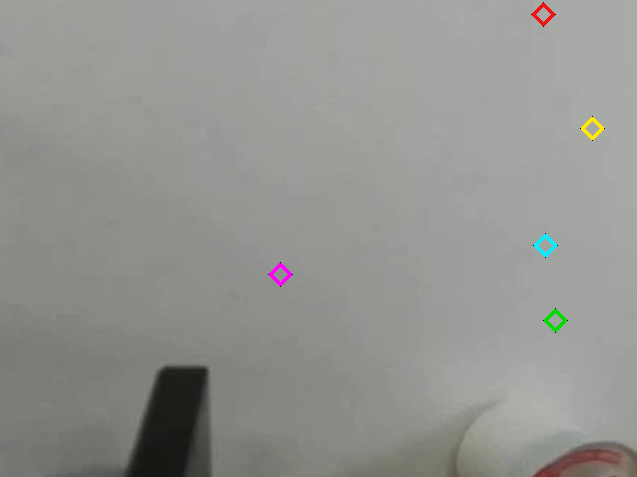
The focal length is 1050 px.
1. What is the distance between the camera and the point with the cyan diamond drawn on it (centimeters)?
It's 22.6 cm away.
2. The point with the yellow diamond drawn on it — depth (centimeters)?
Close to 22.2 cm.
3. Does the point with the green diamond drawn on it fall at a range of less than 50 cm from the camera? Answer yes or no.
Yes
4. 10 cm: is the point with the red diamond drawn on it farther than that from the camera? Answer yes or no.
Yes
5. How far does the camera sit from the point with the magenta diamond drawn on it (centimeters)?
Approximately 20.4 cm.
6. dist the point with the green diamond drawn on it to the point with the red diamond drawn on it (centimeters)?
They're about 6.6 cm apart.
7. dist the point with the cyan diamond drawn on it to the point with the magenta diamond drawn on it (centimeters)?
I get 6.0 cm.
